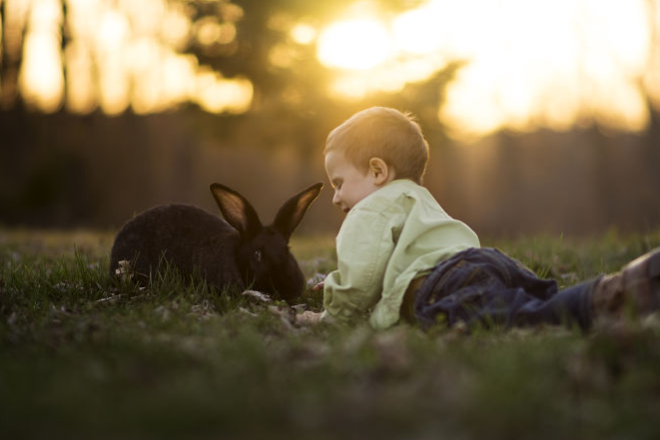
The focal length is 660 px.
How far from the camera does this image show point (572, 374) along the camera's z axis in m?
2.20

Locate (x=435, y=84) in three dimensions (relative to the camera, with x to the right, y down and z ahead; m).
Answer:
(2.85, -3.65, 17.57)

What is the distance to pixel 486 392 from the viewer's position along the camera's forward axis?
6.11 feet

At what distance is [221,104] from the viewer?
18.8 metres

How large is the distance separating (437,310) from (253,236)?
176cm

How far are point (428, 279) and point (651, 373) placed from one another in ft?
4.44

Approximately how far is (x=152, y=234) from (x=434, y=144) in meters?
14.7

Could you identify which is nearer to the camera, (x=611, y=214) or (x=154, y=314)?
(x=154, y=314)

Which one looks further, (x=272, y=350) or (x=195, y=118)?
(x=195, y=118)

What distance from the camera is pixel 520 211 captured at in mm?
23835

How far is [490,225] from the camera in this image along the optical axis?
22678mm

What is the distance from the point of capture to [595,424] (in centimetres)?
176

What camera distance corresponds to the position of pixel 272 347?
2.77m

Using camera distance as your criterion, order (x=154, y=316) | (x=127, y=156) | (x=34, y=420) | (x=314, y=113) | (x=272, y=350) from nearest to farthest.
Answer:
1. (x=34, y=420)
2. (x=272, y=350)
3. (x=154, y=316)
4. (x=314, y=113)
5. (x=127, y=156)

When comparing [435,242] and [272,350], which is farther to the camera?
[435,242]

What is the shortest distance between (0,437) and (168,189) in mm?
20988

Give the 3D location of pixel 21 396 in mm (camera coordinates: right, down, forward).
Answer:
(-844, 484, 1816)

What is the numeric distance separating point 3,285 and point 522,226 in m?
19.8

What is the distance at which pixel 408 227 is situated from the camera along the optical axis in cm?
358

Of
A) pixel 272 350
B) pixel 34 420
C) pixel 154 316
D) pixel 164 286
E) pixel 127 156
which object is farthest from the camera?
pixel 127 156

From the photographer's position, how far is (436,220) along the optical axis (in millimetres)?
3665

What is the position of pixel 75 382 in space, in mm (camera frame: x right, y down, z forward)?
(-766, 490, 1994)

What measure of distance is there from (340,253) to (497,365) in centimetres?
154
